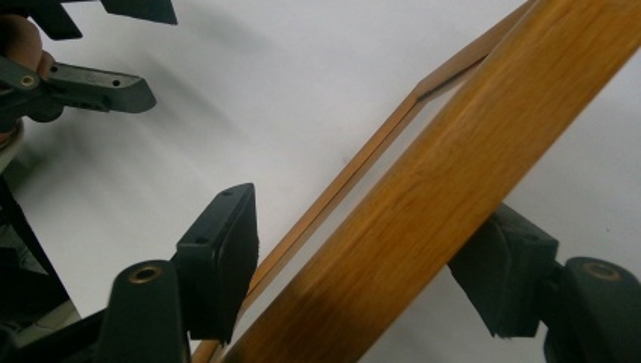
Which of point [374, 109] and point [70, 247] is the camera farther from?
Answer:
Point [70, 247]
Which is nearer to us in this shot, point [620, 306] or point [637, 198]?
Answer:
Point [620, 306]
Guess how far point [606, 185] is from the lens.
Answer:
154 mm
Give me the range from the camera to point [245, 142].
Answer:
224 mm
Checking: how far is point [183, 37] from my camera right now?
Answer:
267 mm
